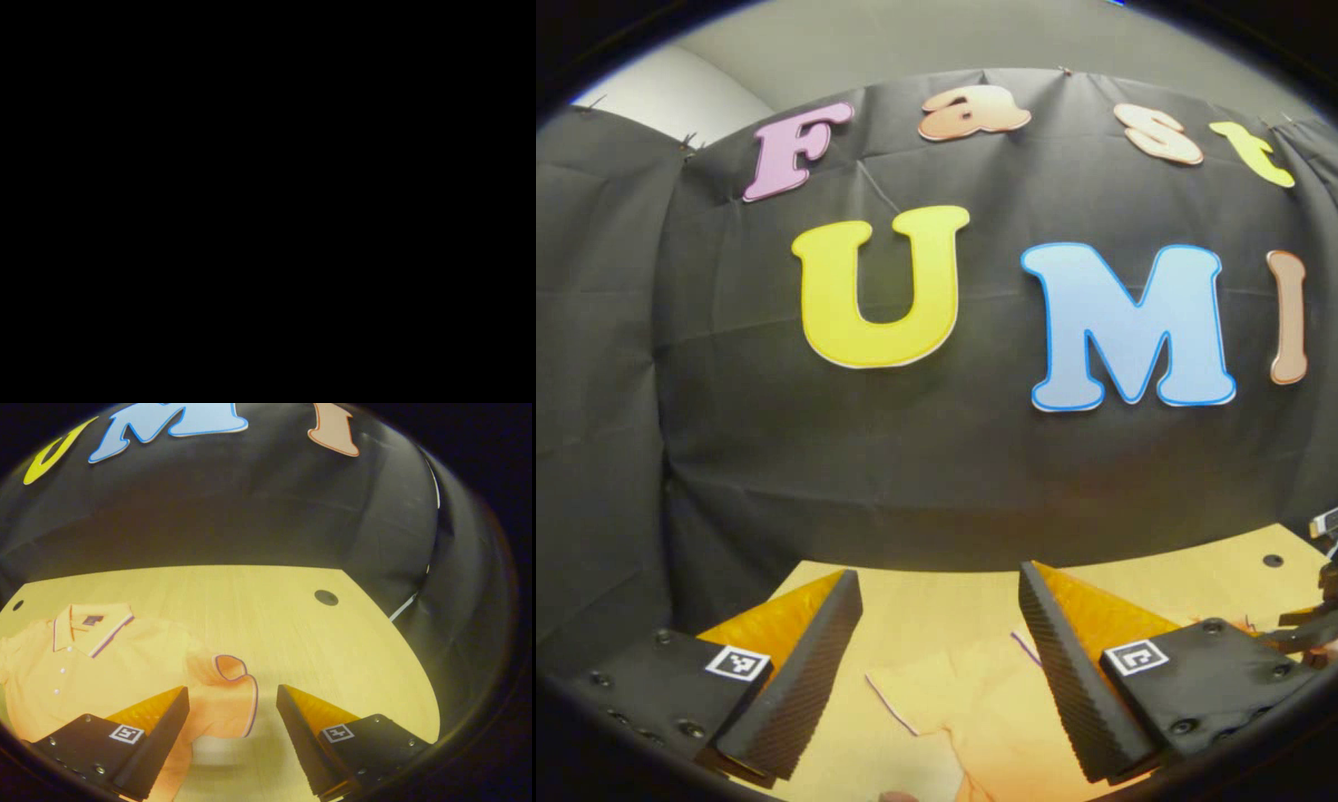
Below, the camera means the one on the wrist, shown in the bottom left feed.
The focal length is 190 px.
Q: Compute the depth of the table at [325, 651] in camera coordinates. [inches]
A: 9.9in.
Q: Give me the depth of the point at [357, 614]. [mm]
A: 351mm.
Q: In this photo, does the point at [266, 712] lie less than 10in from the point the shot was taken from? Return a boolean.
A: True
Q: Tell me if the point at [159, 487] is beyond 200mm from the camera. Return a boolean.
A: True
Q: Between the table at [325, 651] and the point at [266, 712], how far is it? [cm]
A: 13.1cm.
